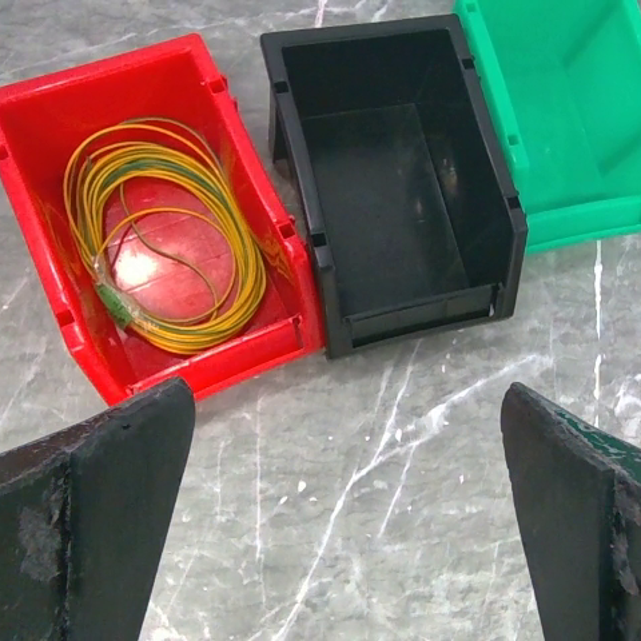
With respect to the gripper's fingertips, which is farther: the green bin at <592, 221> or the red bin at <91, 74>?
green bin
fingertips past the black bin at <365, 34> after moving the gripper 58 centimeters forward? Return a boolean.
true
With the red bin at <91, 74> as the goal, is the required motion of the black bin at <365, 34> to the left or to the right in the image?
left
